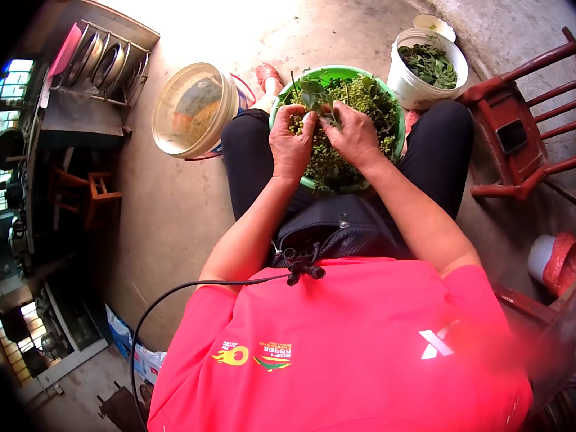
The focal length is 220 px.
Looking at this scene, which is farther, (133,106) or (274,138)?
(133,106)

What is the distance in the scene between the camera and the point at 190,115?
745 mm

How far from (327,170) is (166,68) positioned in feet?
4.092

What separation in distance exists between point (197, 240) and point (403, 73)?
1061 mm

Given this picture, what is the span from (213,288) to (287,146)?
24.3cm

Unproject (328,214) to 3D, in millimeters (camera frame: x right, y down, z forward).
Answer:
(61, -3, 326)

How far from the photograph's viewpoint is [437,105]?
1.001 ft

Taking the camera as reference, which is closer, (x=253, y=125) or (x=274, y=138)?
(x=274, y=138)

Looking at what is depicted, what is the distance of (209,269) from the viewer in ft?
1.082

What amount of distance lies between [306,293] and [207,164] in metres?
0.879

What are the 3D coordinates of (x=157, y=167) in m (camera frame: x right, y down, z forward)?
(-0.701, -0.257, 1.007)

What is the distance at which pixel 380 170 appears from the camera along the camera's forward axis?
31.0cm

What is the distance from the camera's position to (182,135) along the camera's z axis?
2.368ft

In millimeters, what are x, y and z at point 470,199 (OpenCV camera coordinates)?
(735, -70, 670)

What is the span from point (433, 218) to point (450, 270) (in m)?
0.083

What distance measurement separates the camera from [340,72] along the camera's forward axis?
1.525ft

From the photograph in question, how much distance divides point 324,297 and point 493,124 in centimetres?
68.6

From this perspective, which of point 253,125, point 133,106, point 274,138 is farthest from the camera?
point 133,106

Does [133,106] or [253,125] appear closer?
[253,125]

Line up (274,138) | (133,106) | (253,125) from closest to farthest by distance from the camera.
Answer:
(274,138) < (253,125) < (133,106)

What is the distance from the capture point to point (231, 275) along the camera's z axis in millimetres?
333

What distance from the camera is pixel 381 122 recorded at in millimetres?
443

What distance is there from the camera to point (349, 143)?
0.319 meters
